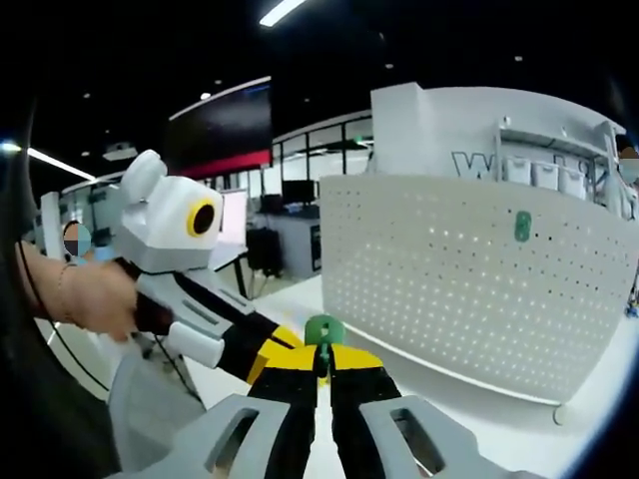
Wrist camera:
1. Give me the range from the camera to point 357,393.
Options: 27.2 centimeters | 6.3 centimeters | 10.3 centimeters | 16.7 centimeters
6.3 centimeters
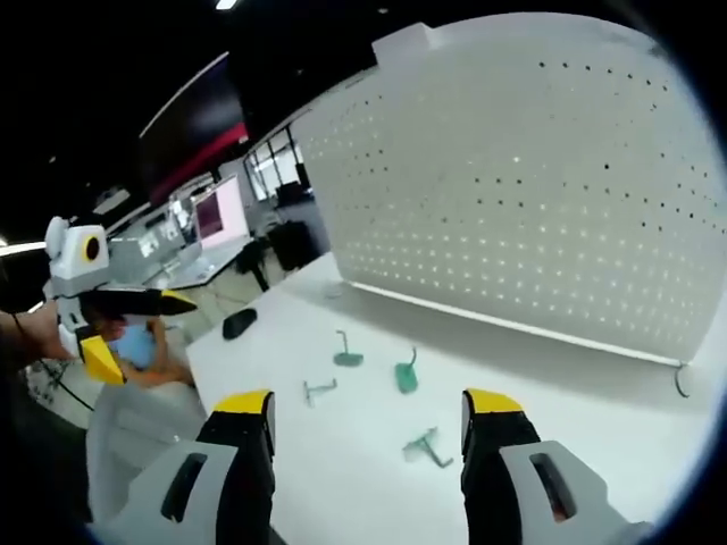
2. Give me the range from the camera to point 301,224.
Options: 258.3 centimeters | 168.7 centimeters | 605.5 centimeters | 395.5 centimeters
258.3 centimeters
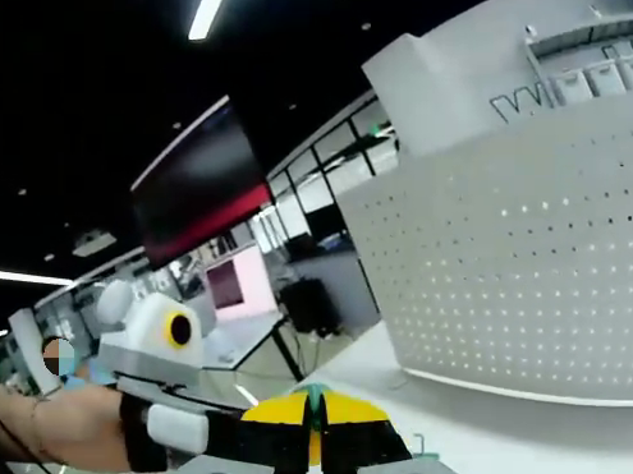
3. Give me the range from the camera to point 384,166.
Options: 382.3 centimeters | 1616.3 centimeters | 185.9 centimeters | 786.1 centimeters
382.3 centimeters
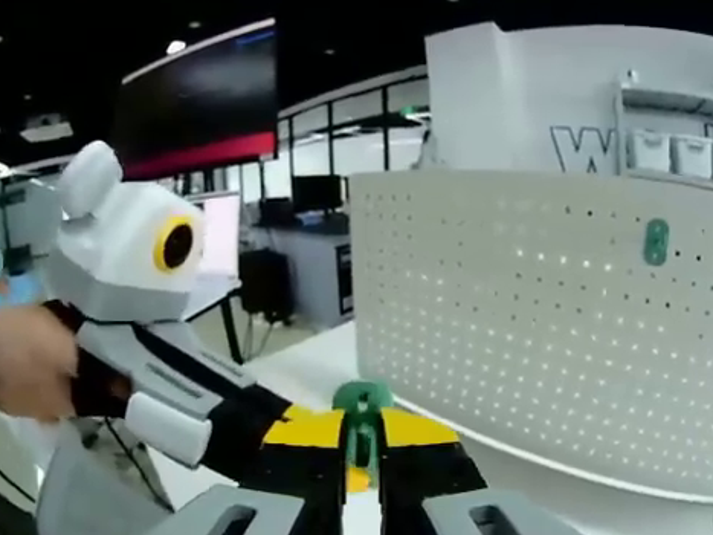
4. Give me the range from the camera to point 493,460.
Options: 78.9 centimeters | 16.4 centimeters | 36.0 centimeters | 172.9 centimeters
36.0 centimeters
